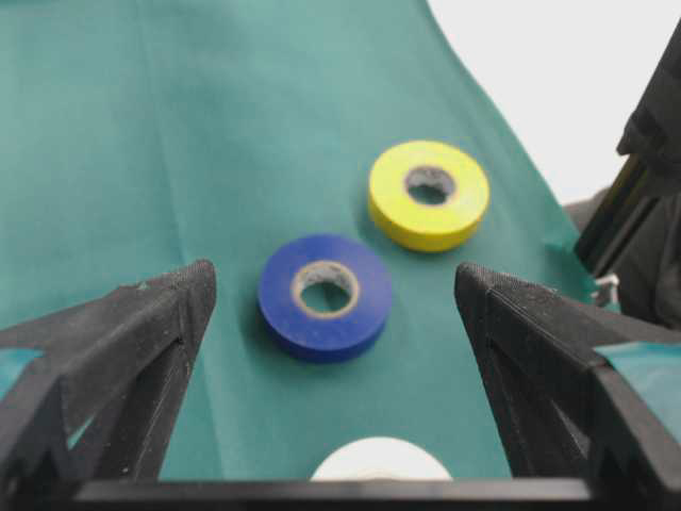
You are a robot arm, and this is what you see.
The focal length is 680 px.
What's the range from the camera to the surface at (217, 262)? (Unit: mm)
414 millimeters.
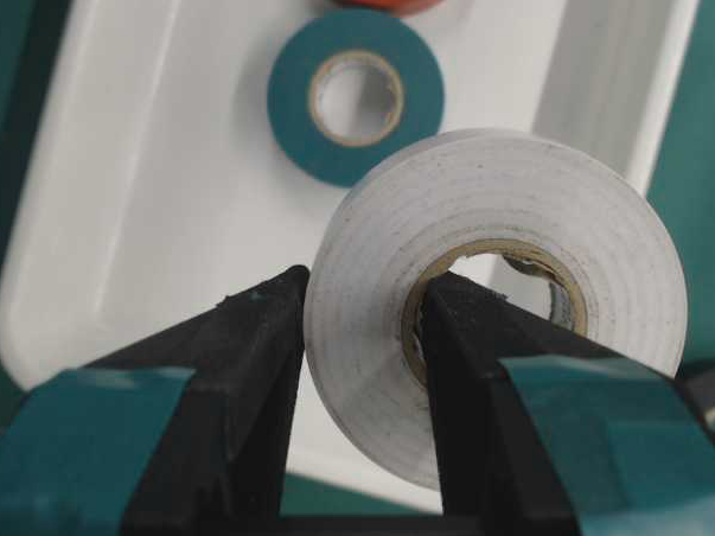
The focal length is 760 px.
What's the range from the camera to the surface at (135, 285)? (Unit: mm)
326 millimeters.
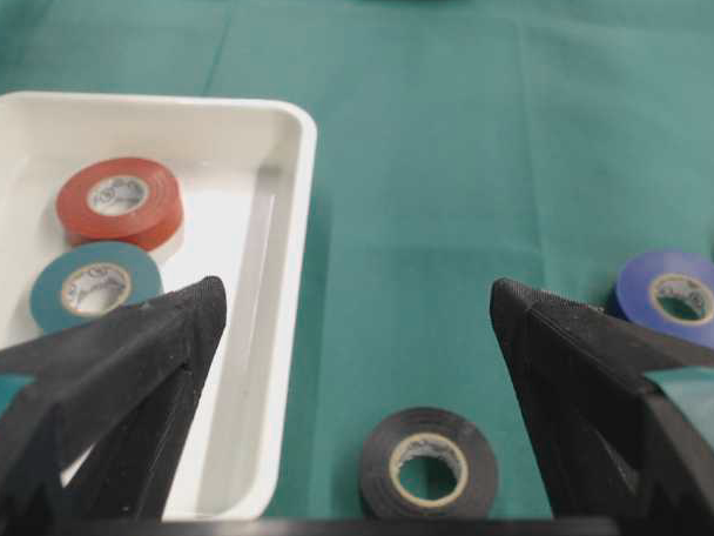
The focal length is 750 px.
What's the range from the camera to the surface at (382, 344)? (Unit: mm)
428 millimeters.
